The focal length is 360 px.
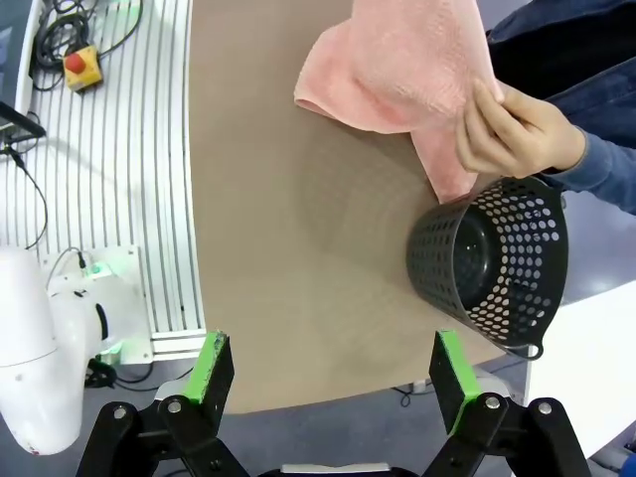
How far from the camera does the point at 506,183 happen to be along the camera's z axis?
1.608 ft

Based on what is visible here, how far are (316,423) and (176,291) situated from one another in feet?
3.732

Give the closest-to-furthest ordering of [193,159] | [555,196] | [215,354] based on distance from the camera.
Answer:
[215,354] → [555,196] → [193,159]

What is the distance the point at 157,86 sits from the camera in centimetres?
66.4

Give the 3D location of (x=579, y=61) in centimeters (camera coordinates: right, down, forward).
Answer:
(44.1, -31.2, 43.5)

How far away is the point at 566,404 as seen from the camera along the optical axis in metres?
0.768

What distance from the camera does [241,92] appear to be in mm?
566

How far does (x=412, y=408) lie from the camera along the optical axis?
1.607 meters

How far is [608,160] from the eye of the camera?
0.987 feet

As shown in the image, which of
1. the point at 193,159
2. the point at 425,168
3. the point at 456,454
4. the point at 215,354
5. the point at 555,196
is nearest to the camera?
the point at 456,454

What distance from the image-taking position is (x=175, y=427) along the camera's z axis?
3.35 inches

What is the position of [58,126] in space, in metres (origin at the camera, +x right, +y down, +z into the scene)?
(-0.584, -0.265, 0.621)

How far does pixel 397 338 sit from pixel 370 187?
278mm

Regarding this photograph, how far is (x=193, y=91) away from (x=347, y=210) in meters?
0.336

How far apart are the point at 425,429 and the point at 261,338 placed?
1.459 metres

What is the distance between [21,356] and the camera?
0.914ft

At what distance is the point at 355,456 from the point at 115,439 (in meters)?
1.787

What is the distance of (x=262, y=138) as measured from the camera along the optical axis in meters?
0.576

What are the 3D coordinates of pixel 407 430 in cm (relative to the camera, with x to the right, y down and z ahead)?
(44.4, 93.2, 160.4)

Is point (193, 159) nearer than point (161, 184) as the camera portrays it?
Yes

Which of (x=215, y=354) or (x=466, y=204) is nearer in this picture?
(x=215, y=354)

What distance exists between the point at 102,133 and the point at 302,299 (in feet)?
1.794

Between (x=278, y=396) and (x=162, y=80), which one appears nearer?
(x=278, y=396)
